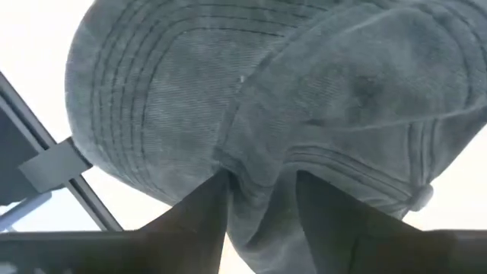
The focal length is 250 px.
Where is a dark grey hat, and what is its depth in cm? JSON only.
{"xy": [266, 88], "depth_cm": 8.8}
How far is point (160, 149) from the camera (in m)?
0.111
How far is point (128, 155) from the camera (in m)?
0.119
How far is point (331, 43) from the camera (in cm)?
8.1
